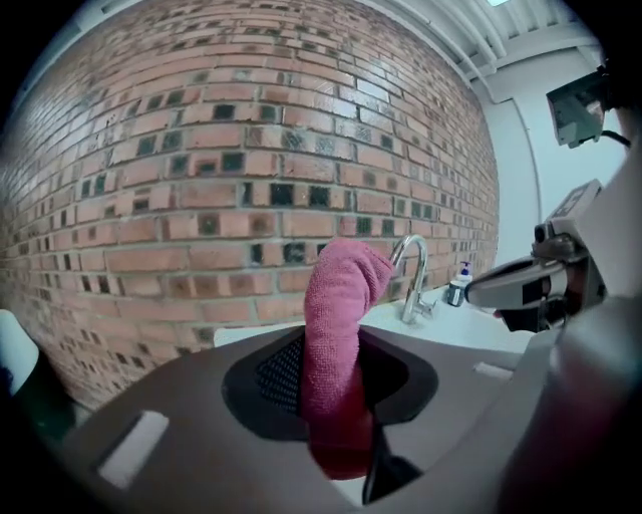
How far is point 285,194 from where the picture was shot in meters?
0.286

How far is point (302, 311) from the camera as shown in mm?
347

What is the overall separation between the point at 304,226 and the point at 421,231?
38.6cm

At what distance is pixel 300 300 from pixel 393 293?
294 millimetres

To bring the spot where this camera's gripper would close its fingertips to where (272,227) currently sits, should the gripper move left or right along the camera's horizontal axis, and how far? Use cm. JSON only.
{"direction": "left", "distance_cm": 10.7}

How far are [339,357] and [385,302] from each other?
419mm

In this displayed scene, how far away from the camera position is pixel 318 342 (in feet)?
0.243

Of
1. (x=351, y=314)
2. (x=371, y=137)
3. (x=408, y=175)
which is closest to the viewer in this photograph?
(x=351, y=314)

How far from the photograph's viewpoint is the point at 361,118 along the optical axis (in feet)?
1.007

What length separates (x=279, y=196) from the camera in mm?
283

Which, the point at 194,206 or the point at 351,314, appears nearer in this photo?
the point at 351,314

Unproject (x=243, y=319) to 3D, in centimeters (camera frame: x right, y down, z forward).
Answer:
(-17.7, 14.6, 30.2)

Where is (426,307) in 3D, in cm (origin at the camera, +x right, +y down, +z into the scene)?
(27.6, 14.1, 34.3)

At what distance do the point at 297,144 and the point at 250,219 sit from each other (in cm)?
18.5

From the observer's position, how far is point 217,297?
275 mm

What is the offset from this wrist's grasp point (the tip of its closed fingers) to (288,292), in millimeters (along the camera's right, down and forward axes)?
(-83, 31, 216)

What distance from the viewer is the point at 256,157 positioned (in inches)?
9.93

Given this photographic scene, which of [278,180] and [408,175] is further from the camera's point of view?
[408,175]

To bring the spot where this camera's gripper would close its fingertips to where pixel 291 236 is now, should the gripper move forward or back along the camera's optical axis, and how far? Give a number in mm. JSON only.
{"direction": "forward", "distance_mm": 197}

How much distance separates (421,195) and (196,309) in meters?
0.686

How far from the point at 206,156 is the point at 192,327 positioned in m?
0.367

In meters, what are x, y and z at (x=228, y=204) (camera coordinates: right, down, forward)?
(-0.178, -0.096, 0.253)

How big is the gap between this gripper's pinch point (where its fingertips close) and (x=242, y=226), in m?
0.252

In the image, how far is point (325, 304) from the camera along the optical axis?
0.081m

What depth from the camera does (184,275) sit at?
0.243m

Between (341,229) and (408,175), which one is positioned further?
(408,175)

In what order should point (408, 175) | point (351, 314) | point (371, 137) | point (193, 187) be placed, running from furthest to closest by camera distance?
1. point (408, 175)
2. point (371, 137)
3. point (193, 187)
4. point (351, 314)
